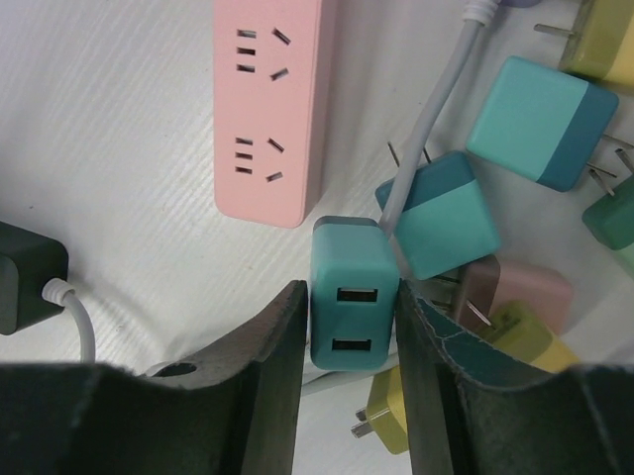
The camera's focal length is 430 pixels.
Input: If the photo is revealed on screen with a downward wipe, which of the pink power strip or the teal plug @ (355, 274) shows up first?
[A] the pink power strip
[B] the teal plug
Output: A
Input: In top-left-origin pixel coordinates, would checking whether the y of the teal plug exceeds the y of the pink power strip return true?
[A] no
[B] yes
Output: B
